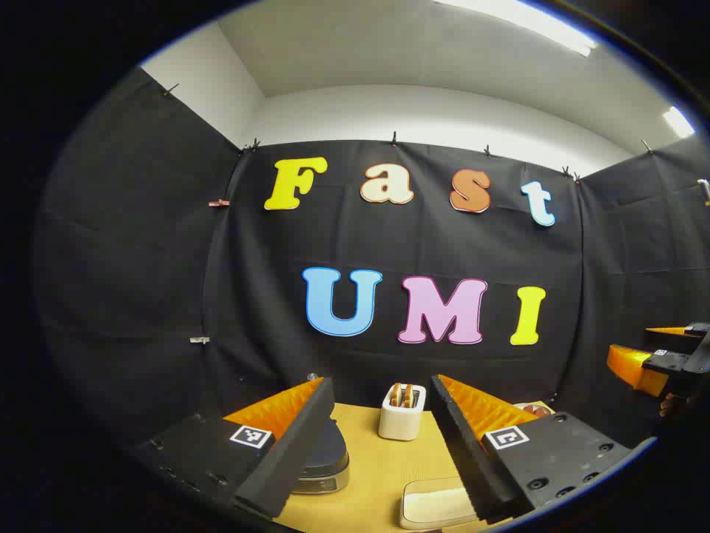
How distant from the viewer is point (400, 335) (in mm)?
917

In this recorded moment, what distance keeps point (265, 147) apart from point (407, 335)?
1.412 meters

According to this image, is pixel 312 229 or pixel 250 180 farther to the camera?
pixel 250 180

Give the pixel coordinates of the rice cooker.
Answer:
(325,463)

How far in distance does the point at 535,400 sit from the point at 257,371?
1371 mm

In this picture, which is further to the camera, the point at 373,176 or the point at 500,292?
the point at 373,176

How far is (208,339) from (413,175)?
1308mm

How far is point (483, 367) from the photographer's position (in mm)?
816

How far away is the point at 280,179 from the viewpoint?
3.781ft

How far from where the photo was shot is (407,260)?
0.966m

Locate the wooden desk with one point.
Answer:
[372,474]

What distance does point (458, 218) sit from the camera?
945 mm

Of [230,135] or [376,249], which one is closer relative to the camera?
[376,249]

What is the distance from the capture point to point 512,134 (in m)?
0.968

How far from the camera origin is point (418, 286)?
93.2 cm

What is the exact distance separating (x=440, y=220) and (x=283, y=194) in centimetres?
77.5

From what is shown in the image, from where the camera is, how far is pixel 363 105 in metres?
1.189

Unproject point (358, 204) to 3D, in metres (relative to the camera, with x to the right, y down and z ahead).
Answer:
(0.009, -0.316, 1.052)

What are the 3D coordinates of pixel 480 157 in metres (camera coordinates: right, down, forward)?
(0.599, -0.628, 0.955)

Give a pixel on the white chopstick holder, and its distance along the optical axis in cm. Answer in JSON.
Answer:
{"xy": [401, 414], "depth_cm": 55.9}
